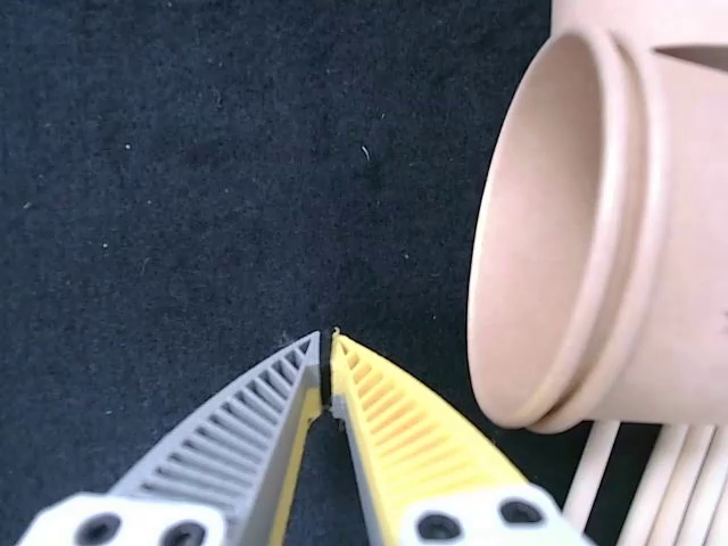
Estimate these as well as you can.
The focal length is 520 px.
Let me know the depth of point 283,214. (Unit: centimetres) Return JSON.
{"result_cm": 13.9}
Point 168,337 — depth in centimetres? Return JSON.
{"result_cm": 13.6}
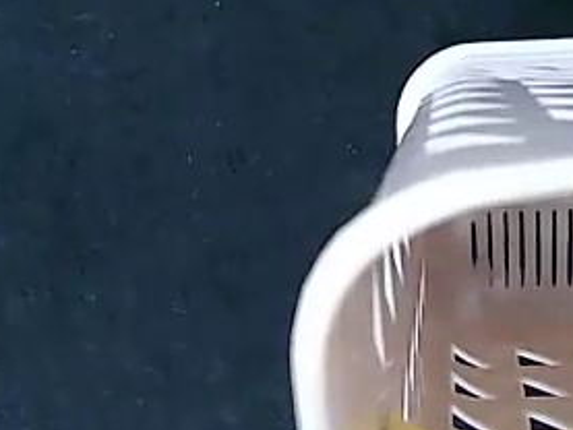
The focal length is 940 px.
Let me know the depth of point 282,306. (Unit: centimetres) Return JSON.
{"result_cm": 23.8}
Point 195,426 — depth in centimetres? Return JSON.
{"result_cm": 24.6}
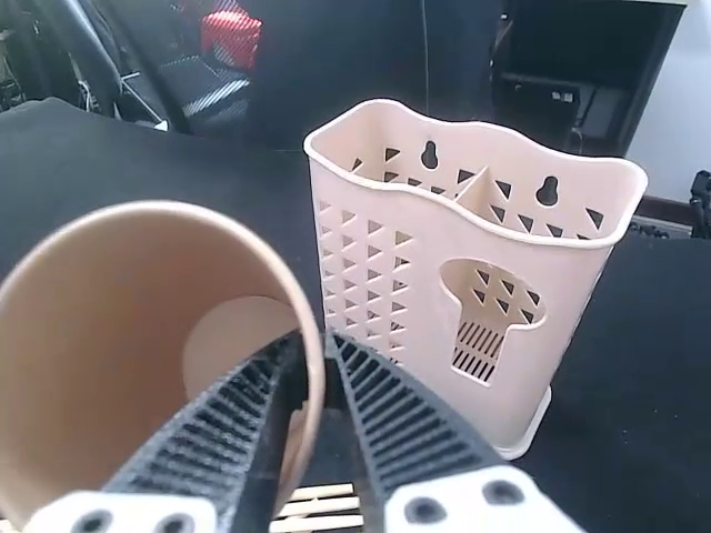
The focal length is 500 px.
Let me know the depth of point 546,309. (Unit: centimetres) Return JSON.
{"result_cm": 21.5}
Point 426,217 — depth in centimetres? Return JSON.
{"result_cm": 21.6}
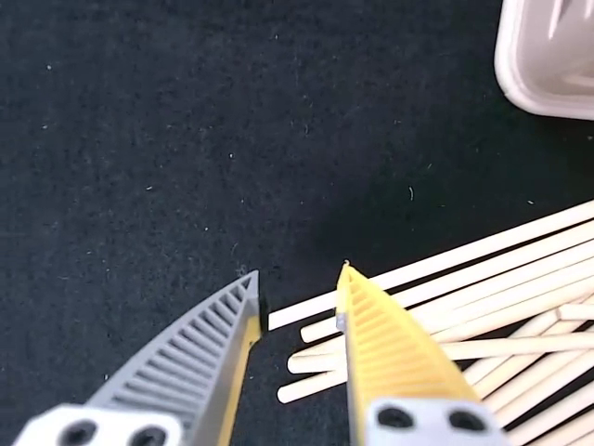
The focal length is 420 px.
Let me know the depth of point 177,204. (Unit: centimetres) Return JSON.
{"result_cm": 15.2}
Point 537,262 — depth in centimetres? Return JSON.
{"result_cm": 14.8}
